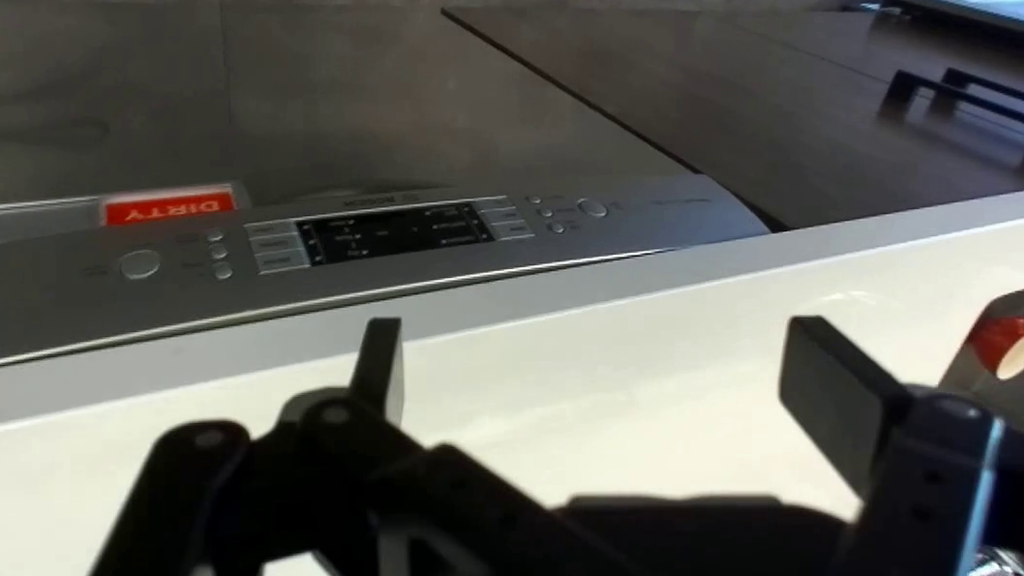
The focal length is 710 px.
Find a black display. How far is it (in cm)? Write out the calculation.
Pixel: (361, 236)
Opposite edges: (304, 243), (480, 219)
Apparent span = √((480 - 304)² + (243 - 219)²) = 178 px
Physical span ≈ 11.7 cm
Distance from the camera = focal length · physical span / apparent span = 710 · 11.7 / 178 = 46.7 cm
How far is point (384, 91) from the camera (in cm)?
72.1
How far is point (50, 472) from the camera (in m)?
0.316
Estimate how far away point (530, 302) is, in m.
0.411
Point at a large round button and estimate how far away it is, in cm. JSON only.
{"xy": [141, 262], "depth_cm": 38.8}
